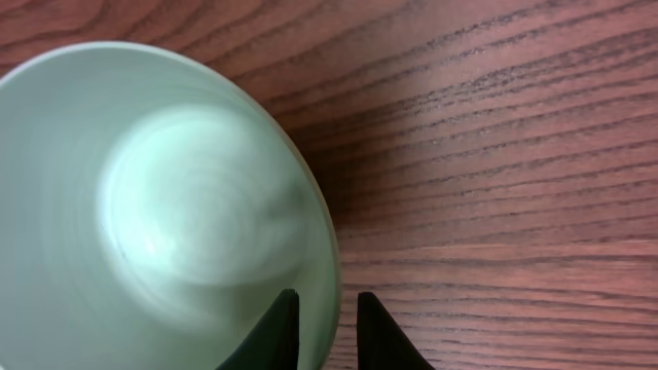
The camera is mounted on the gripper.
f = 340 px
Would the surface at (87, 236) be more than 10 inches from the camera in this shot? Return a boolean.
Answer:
false
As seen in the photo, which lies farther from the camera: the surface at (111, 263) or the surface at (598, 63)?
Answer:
the surface at (111, 263)
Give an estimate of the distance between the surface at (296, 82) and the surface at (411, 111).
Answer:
1.7 inches
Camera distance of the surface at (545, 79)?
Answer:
4.3 inches
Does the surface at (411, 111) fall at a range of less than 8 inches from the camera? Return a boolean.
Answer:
true
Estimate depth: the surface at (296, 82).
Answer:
4.8 inches
